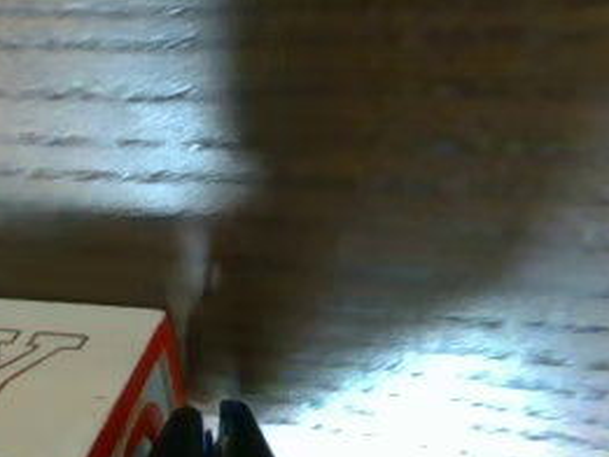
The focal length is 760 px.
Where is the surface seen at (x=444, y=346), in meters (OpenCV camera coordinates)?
(0.015, 0.013, 0.090)

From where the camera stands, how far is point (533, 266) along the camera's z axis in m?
0.08

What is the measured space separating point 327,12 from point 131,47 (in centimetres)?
2.1

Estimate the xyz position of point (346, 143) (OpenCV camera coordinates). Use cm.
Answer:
(0.4, -0.9, 8.0)

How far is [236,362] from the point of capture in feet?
0.32

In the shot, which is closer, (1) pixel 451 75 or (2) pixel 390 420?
(1) pixel 451 75

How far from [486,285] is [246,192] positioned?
0.03 meters

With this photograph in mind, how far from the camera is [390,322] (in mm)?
90

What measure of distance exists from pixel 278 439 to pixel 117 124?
0.05 meters

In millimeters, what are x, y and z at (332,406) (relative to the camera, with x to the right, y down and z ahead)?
(3, 22, 98)

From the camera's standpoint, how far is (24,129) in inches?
3.33

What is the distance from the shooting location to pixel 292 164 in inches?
3.22

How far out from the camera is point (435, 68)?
2.94 inches

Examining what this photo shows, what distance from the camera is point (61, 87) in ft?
0.27

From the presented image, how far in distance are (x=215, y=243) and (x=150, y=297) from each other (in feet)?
0.04

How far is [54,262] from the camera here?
9.4 centimetres

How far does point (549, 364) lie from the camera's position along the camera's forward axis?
8.9cm

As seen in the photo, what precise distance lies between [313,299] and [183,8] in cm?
3.7
